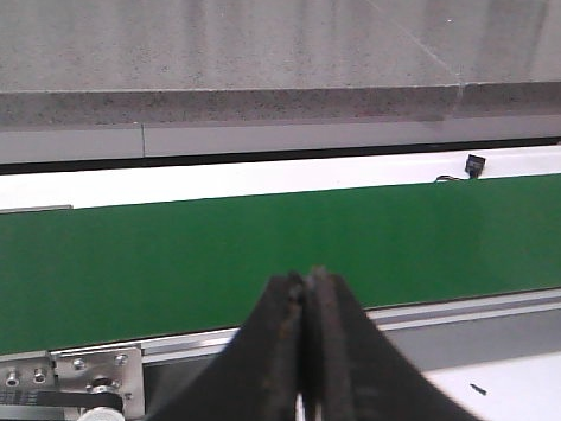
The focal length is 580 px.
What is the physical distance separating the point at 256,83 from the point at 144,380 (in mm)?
355

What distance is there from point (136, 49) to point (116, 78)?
0.09 metres

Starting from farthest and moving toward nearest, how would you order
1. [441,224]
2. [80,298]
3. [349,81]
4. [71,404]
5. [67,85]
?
[349,81] → [67,85] → [441,224] → [80,298] → [71,404]

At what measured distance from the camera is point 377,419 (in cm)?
6.9

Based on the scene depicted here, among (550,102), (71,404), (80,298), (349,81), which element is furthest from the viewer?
(550,102)

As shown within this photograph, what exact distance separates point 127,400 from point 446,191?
1.043ft

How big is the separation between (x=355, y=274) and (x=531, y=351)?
0.541 ft

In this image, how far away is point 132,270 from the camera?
42.4 centimetres

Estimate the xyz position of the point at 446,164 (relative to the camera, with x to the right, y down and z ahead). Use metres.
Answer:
(0.206, -0.057, 0.712)

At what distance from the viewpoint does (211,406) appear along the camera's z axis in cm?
7.3

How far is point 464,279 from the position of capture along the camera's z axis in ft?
1.41

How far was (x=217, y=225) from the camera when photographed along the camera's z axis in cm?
47.2

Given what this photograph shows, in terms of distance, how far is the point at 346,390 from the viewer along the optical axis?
0.08 meters

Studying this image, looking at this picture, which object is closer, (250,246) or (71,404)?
(71,404)

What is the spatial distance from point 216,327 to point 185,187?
0.28 m

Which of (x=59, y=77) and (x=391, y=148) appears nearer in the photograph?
(x=59, y=77)

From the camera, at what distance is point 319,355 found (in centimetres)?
9.6

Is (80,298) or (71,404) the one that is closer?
(71,404)

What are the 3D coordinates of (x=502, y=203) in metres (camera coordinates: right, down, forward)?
(0.198, -0.006, 0.513)

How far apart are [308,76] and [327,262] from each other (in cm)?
30.6

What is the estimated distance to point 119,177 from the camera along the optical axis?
2.137 feet

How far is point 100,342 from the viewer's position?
14.53 inches

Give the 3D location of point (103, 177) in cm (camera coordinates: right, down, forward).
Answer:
(-19.4, -3.7, 65.0)
